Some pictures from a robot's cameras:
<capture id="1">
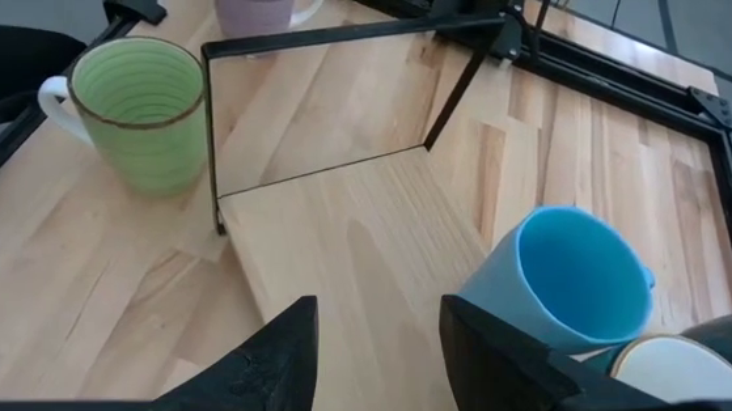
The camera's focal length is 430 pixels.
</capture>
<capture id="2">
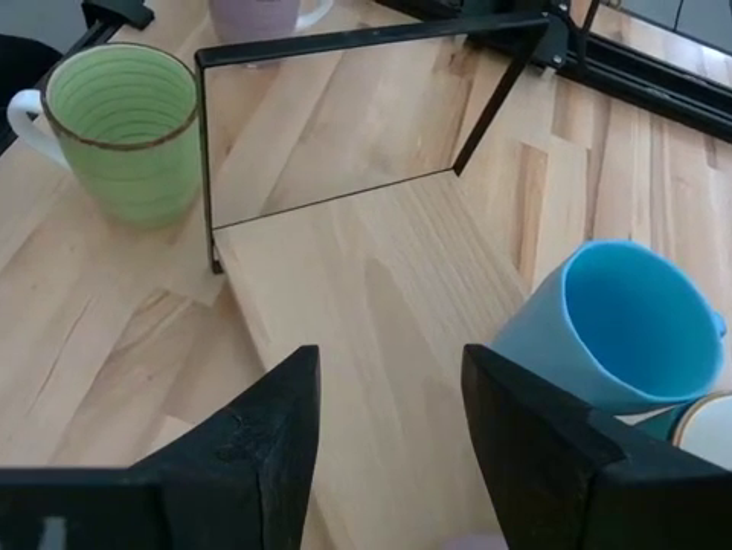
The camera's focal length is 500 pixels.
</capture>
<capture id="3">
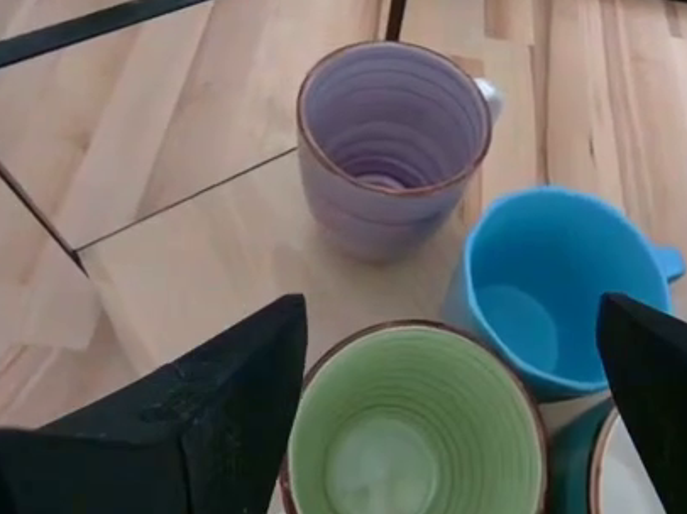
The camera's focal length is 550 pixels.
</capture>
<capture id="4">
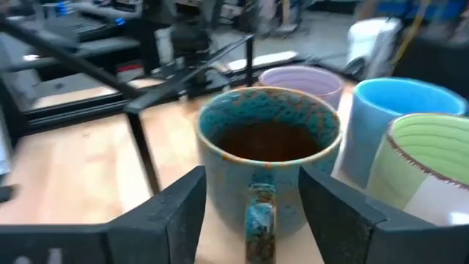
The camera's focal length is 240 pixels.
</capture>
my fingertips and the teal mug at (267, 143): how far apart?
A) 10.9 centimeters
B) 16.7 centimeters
A) 10.9 centimeters
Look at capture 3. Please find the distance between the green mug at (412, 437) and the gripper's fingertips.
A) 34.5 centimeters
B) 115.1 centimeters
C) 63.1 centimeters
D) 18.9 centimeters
D) 18.9 centimeters
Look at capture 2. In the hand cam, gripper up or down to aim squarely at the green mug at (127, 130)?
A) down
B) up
B) up
